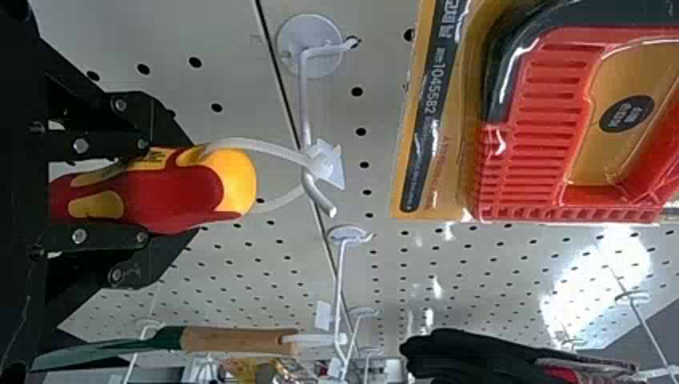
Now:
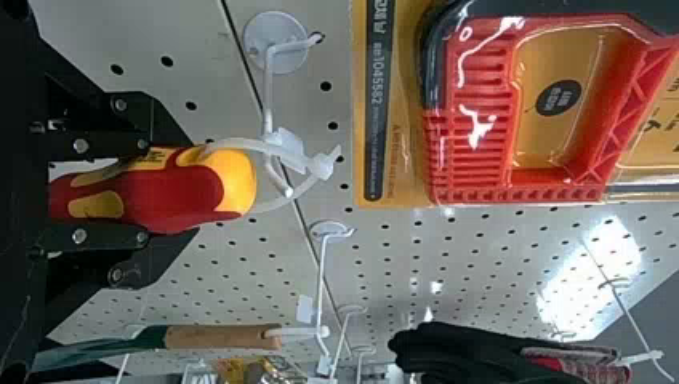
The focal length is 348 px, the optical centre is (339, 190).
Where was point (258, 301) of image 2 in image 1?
[270, 301]
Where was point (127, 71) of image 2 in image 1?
[153, 71]
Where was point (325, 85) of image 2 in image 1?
[357, 91]
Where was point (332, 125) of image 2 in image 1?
[360, 131]
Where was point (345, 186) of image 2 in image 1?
[367, 192]
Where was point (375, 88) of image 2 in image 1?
[430, 97]
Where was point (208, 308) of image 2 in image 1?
[220, 305]
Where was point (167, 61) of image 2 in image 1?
[195, 62]
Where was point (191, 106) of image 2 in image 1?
[217, 108]
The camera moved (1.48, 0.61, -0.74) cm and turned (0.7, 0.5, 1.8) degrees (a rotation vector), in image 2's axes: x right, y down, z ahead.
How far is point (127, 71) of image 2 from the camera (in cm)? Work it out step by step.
Same point in image 1: (153, 71)
Lens distortion: small
Without the rotation = (153, 71) rotated by (-0.7, -0.5, -1.8) degrees = (146, 81)
Disparity in x = 146 - 127 = 19 px
Pixels from centre = 146 - 339 = -193 px
Depth = (focal length * move right - pixels from centre * move ahead) / disparity = (348 * 1.48 - (-193) * (-0.74)) / 19 = (515.04 - 142.82) / 19 = 372.22 / 19 = 19.6 cm
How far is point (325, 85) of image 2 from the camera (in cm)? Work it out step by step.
Same point in image 1: (357, 91)
Lens distortion: small
Without the rotation = (357, 91) rotated by (-0.7, -0.5, -1.8) degrees = (351, 95)
Disparity in x = 351 - 325 = 26 px
Pixels from centre = 351 - 339 = 12 px
Depth = (focal length * move right - pixels from centre * move ahead) / disparity = (348 * 1.48 - 12 * (-0.74)) / 26 = (515.04 - (-8.88)) / 26 = 523.92 / 26 = 20.2 cm
